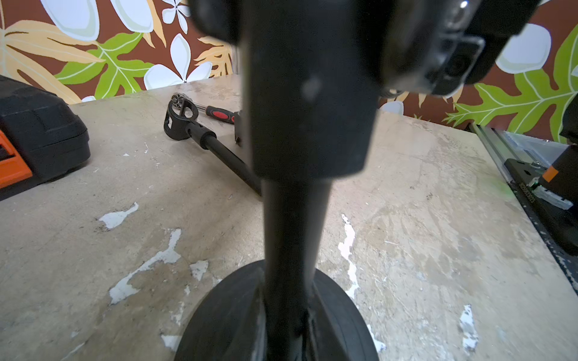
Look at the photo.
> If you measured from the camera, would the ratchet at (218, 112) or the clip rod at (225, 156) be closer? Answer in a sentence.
The ratchet at (218, 112) and the clip rod at (225, 156) differ in depth, and the closer of them is the clip rod.
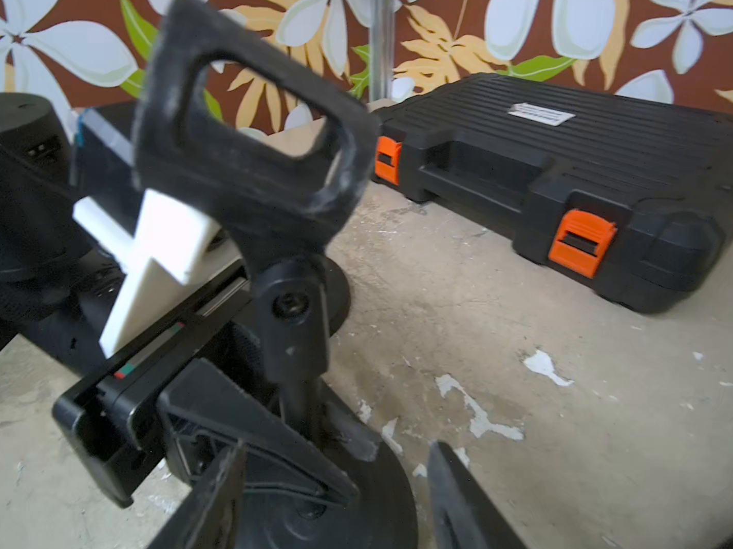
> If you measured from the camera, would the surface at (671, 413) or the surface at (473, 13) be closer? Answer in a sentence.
The surface at (671, 413) and the surface at (473, 13) differ in depth, and the closer of them is the surface at (671, 413).
